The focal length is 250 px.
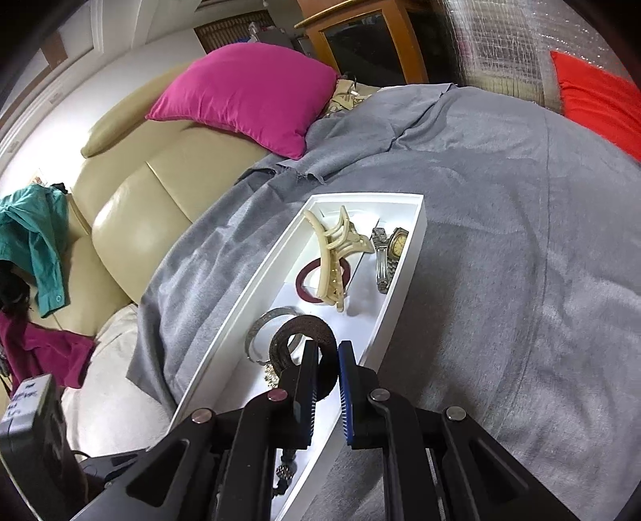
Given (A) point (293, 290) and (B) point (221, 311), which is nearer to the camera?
(A) point (293, 290)

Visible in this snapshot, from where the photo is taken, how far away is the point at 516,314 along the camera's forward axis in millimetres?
152

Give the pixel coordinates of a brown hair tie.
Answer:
(300,335)

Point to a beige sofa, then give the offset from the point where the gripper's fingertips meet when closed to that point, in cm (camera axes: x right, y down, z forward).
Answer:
(160, 180), offset (-34.8, -25.2, 27.3)

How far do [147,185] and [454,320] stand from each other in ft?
1.909

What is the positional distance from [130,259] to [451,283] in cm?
57.3

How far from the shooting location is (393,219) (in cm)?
25.0

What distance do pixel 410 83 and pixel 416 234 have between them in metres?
0.742

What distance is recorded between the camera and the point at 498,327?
152mm

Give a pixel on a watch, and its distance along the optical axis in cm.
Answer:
[391,250], 21.2 cm

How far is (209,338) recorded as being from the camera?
277 mm

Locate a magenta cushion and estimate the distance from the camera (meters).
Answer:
[244, 92], 0.361 meters

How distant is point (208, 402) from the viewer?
198mm

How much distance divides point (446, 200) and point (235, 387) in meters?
0.311

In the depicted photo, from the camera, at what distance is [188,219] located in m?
0.429

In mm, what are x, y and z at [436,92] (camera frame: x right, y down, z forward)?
(251, -426, 386)

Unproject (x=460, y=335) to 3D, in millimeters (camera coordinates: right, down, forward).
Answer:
(103, 40, 163)

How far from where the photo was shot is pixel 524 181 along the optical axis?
9.55 inches

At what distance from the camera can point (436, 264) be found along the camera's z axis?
21.2 centimetres

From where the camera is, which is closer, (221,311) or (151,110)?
(221,311)

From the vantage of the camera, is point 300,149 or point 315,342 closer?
point 315,342
